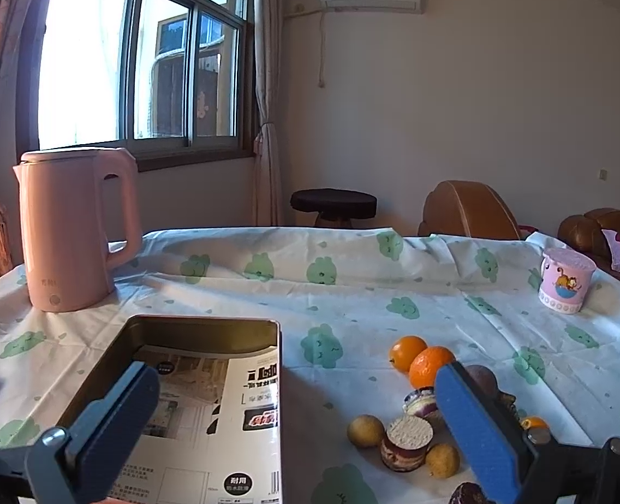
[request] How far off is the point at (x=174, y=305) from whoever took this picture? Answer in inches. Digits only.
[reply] 15.8
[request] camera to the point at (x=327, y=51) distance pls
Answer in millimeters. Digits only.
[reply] 2346
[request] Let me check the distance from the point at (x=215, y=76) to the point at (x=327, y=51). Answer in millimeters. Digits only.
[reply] 944
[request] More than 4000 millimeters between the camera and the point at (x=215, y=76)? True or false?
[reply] False.
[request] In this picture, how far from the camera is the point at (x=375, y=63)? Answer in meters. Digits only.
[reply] 2.280
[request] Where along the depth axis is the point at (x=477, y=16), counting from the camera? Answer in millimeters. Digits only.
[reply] 1908
